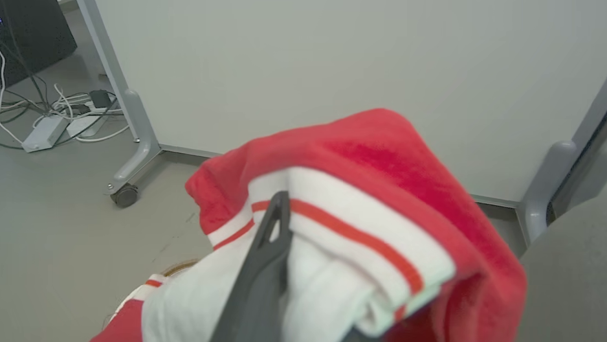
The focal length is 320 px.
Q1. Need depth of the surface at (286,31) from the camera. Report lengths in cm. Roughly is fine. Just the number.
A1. 59

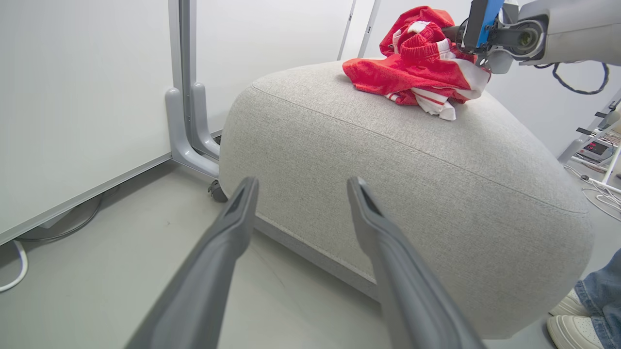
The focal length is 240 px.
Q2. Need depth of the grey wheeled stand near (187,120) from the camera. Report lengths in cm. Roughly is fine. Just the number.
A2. 62

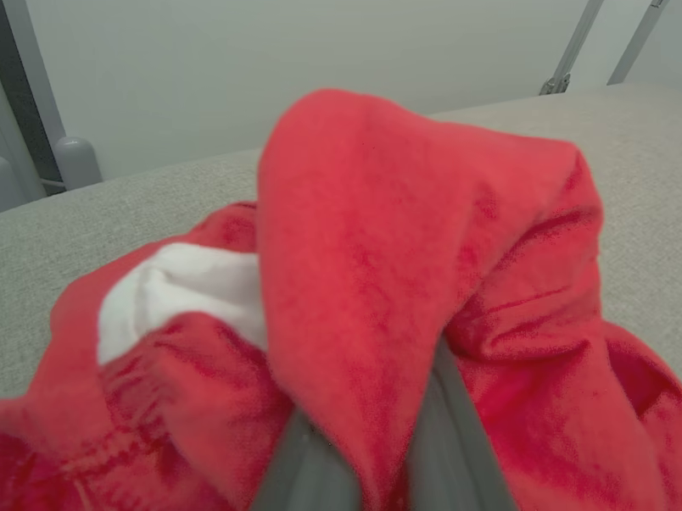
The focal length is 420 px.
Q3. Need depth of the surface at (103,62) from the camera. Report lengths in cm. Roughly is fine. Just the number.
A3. 46

